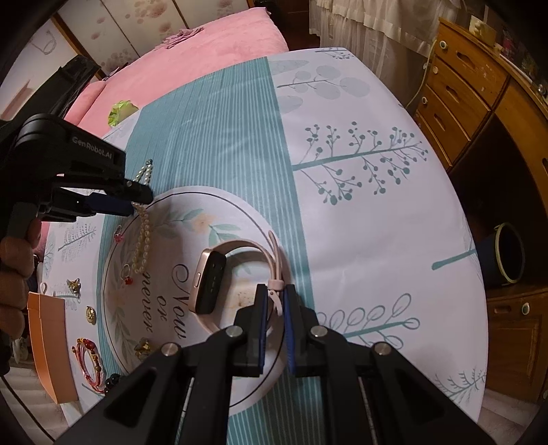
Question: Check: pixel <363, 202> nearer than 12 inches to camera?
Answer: Yes

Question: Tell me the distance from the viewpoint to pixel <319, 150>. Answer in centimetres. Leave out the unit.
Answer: 16.1

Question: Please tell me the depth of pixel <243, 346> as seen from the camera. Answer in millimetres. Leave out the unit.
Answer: 75

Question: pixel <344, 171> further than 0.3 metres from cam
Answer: No

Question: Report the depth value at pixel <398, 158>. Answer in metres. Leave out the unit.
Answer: 0.146

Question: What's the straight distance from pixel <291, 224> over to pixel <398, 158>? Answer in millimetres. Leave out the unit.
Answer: 108

